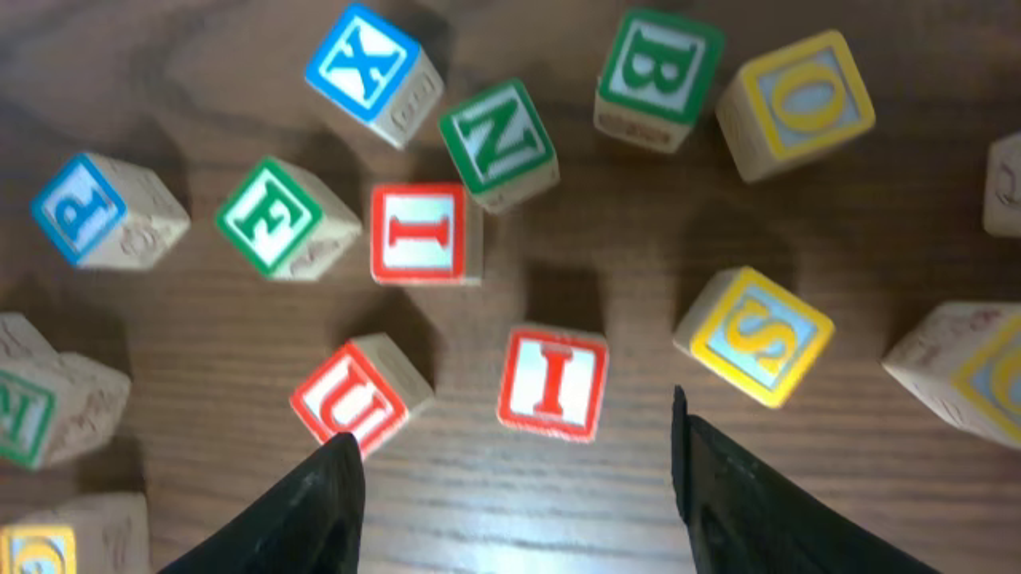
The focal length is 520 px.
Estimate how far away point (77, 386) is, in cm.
19.1
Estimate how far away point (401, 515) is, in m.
0.192
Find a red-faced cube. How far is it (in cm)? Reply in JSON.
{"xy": [554, 369], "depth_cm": 15.5}
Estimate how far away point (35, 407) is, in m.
0.182
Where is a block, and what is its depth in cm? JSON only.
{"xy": [753, 332], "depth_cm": 14.7}
